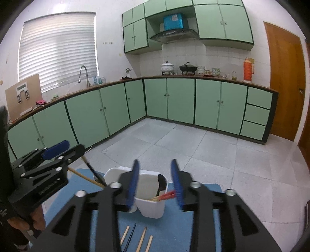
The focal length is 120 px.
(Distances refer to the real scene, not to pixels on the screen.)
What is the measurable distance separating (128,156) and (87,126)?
2.169 ft

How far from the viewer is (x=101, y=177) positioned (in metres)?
0.236

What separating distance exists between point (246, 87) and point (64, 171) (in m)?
1.656

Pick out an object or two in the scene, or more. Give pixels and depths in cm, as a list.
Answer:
- white utensil holder [152,203]: 19.9 cm

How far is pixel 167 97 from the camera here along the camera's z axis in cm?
184.1

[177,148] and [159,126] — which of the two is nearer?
[177,148]

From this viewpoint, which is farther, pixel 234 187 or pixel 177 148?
pixel 177 148

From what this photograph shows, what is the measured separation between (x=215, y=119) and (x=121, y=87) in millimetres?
1437

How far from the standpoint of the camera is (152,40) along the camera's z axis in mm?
1710

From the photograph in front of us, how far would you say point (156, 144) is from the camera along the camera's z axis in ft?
4.837

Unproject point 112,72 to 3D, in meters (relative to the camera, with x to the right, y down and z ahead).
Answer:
(-0.816, -1.139, 1.960)

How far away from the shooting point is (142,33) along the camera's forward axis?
5.209ft

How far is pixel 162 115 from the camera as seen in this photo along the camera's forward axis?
2.078 m

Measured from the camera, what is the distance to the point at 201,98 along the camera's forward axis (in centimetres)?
151.9

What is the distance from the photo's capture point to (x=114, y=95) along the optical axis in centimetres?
156.6

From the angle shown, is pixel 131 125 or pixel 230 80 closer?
pixel 230 80

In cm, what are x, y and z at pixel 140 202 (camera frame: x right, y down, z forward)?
(-3.0, 14.5, 21.2)

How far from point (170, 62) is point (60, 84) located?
200.9 centimetres
